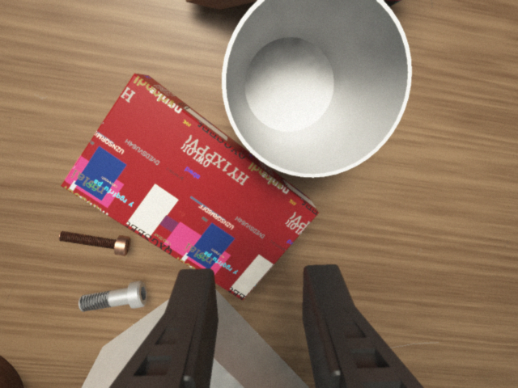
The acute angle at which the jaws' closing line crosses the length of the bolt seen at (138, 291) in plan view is 7 deg.
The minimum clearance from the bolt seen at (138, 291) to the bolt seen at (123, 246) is 1.8 centimeters.
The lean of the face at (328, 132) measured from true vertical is 10 deg.
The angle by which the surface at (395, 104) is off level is 90 deg.
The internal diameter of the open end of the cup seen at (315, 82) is 6.1 centimeters.
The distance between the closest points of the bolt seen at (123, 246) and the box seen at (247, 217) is 1.6 centimeters.
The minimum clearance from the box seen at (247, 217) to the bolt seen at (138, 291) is 3.6 centimeters.
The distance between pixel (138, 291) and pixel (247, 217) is 8.2 centimeters.
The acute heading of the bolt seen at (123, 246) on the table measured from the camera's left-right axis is 12 deg.
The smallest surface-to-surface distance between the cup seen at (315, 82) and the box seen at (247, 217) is 1.1 centimeters.
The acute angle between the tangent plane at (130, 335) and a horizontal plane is 90 deg.
